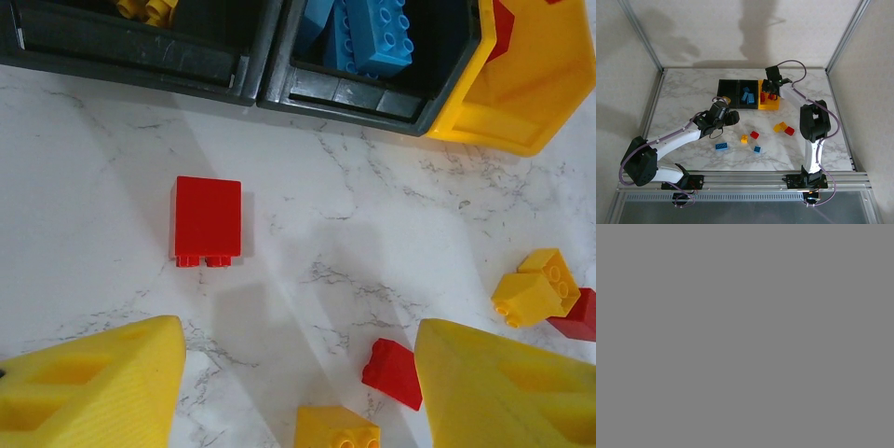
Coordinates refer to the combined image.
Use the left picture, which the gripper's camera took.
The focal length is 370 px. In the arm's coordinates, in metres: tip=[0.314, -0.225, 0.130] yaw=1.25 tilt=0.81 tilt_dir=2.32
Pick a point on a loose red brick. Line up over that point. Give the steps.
Loose red brick: pixel (206, 221)
Going straight down, the gripper lands at: (204, 309)
Gap right in the image ≈ -0.008 m
Gap up in the image ≈ 0.043 m
Image right, in the arm's axes = (cos(yaw), sin(yaw)) = (cos(1.25), sin(1.25)) = (0.315, 0.949)
Image up, in the arm's axes = (-sin(yaw), cos(yaw)) = (-0.949, 0.315)
Move = gap right × image right + gap up × image up = -0.008 × (0.315, 0.949) + 0.043 × (-0.949, 0.315) = (-0.043, 0.006) m
Goal = tip + move = (0.314, -0.225) + (-0.043, 0.006) = (0.271, -0.219) m
Length of the move = √((-0.043)² + 0.006²) = 0.043 m
Lined up before moving (within 0.02 m)? 0.043 ≥ 0.02, so no
